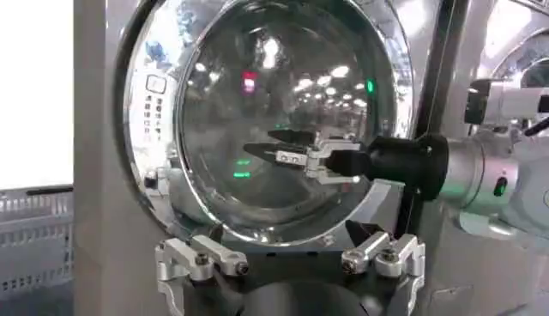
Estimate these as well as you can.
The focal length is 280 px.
Operator: how far away is the surface at (335, 84) from the camera in this shot
Answer in inches. Roughly is fine.
Robot: 21
Operator: What's the camera depth reading for the door located at (274, 94) (inches)? Roughly is fine.
Robot: 20
